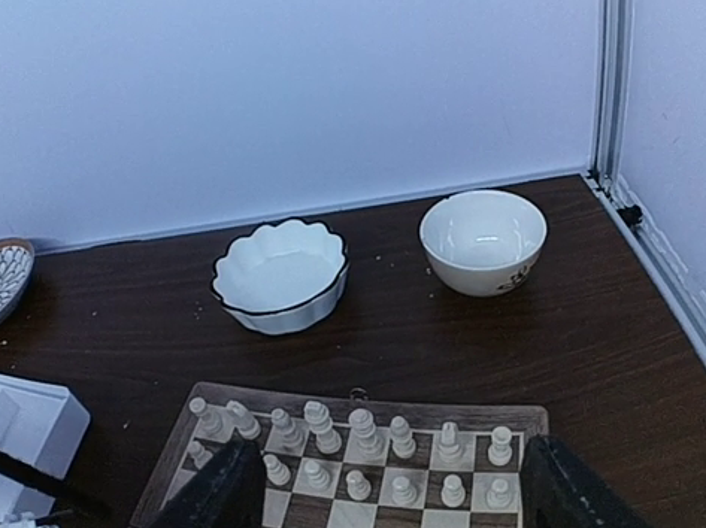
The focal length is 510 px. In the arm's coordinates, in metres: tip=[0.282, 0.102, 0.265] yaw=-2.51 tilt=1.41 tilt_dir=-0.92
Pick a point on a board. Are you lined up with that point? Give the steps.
Board: at (309, 521)
Where the gripper would land if it went straight down: below the picture
Offset right in the picture ~ -0.089 m
Offset up in the picture ~ 0.074 m
Picture right, in the arm's axes = (cos(yaw), sin(yaw)) = (cos(-2.51), sin(-2.51)) = (-0.807, -0.590)
Picture up, in the arm's axes = (-sin(yaw), cos(yaw)) = (0.590, -0.807)
Move = offset right * picture right + offset up * picture up = -0.089 * (-0.807, -0.590) + 0.074 * (0.590, -0.807) = (0.115, -0.007) m
Target = tip + move = (0.282, 0.102) + (0.115, -0.007) = (0.397, 0.095) m
Distance to move = sqrt(0.115**2 + (-0.007)**2) = 0.115 m
Lined up (within 0.02 m)? 0.115 >= 0.02, so no
